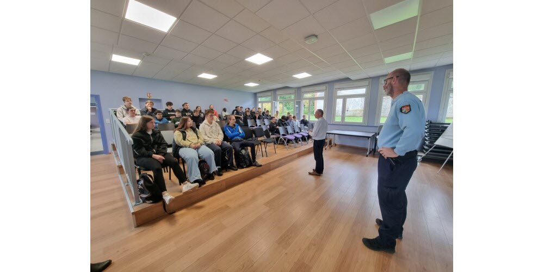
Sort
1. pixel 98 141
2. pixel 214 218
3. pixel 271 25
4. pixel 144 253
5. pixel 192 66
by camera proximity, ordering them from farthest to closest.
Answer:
pixel 98 141
pixel 192 66
pixel 271 25
pixel 214 218
pixel 144 253

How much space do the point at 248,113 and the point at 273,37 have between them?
3723 millimetres

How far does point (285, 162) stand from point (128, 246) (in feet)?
10.3

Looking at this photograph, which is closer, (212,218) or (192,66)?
(212,218)

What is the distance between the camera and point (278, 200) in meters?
2.29

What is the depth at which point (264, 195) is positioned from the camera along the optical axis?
2.43 m

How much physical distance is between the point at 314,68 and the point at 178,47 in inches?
153

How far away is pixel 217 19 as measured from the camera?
2473 mm

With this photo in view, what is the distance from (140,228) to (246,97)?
9207mm

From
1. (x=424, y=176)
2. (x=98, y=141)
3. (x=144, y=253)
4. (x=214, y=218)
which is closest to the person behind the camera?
(x=144, y=253)

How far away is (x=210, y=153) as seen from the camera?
2.51 m

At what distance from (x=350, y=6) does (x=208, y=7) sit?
2.07 meters

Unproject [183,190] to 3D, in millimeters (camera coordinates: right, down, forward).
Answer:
(-1248, 760, 2104)

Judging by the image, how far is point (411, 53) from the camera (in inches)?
148

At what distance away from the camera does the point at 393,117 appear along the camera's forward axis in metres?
1.34

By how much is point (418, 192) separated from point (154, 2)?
5131 mm

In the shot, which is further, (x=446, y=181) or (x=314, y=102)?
(x=314, y=102)

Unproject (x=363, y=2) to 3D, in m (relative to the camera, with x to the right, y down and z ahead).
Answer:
(1.27, -1.84, 2.07)

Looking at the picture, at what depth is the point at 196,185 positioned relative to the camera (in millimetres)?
2211

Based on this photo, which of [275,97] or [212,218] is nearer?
[212,218]

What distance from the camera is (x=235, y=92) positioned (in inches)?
375

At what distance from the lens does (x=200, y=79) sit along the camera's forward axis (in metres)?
6.53

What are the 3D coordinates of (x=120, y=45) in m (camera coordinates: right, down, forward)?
(-3.41, -2.03, 3.37)
